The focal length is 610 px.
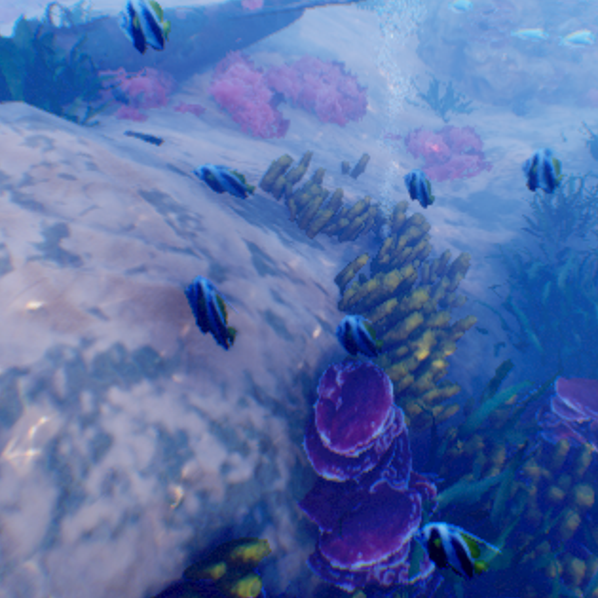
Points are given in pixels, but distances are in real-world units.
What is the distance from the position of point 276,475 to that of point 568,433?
363 cm

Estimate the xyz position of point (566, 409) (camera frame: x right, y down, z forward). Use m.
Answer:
(3.12, 1.25, 6.86)

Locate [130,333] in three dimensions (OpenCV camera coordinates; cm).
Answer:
(-123, 21, 494)

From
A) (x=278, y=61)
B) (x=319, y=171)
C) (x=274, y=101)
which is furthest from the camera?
(x=278, y=61)

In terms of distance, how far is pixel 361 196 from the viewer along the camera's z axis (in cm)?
1020

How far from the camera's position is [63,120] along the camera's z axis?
21.7 feet

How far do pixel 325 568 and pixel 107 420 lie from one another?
212 centimetres

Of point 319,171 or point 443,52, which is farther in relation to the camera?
point 443,52

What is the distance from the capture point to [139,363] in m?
4.92

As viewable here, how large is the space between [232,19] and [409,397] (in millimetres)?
8512

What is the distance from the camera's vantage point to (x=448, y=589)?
18.9 ft

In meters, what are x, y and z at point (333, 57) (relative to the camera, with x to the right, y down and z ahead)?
(0.91, -6.30, 15.12)

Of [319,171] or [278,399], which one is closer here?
[278,399]

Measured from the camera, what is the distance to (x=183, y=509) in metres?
4.79

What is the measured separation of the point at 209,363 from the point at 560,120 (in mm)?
13259

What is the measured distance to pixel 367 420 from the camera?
16.9 feet

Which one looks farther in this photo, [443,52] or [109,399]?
[443,52]

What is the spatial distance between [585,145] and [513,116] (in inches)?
138

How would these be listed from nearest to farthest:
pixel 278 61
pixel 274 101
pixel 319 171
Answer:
pixel 319 171 → pixel 274 101 → pixel 278 61

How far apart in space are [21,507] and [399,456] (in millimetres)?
3012

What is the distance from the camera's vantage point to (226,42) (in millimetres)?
11553

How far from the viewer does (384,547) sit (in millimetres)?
5003

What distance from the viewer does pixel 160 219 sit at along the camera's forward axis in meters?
5.71
